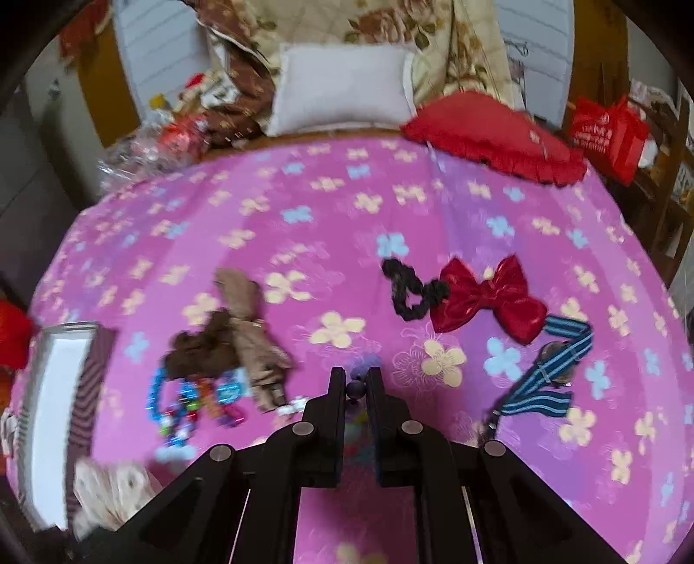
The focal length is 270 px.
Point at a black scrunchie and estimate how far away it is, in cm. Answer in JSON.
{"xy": [403, 277], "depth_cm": 21.5}
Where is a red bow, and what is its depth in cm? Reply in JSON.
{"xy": [521, 314], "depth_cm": 19.3}
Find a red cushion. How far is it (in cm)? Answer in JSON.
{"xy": [471, 126], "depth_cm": 38.8}
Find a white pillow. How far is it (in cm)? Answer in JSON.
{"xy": [331, 86], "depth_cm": 53.7}
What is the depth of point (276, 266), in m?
0.268
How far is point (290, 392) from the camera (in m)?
0.192
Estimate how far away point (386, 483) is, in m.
0.065
